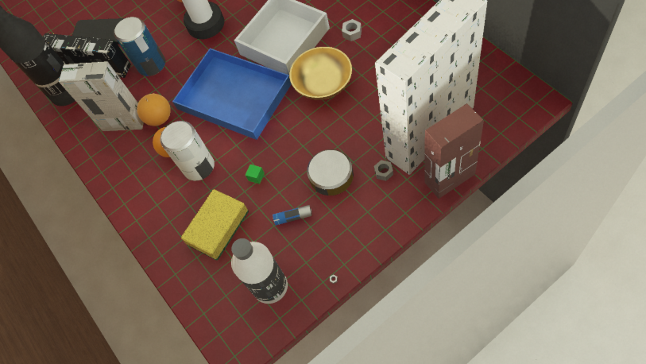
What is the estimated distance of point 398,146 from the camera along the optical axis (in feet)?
3.469

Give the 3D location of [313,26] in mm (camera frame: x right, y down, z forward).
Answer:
(-20, -327, 1259)

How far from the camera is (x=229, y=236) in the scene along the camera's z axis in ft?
3.608

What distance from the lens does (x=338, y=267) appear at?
1.056 m

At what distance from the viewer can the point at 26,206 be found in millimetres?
1982

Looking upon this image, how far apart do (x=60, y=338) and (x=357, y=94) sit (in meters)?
0.900

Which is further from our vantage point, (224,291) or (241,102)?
(241,102)

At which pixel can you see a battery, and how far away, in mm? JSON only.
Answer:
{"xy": [292, 214], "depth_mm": 1095}

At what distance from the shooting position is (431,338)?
0.921 metres

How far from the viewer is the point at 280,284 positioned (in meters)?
1.007

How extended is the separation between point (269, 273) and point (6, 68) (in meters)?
0.894

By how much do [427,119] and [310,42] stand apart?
375 mm

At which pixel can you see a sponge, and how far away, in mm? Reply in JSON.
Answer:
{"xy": [214, 224], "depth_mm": 1092}

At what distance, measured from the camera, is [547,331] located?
5.102 ft

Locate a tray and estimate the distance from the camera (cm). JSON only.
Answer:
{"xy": [233, 93], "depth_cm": 126.6}

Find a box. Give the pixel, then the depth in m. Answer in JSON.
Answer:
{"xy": [89, 51], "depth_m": 1.272}

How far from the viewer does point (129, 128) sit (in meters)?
1.259

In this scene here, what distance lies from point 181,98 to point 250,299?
0.471 metres

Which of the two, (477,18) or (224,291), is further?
(224,291)

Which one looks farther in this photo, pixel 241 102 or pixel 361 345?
pixel 241 102

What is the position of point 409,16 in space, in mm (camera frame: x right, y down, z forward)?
(188, -359, 1295)
